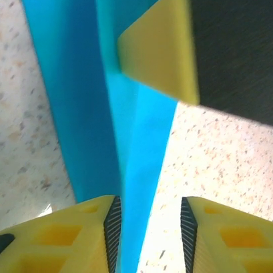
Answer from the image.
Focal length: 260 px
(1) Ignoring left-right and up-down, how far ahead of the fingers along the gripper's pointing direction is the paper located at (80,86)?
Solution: about 41mm
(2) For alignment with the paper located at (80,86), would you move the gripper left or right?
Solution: left
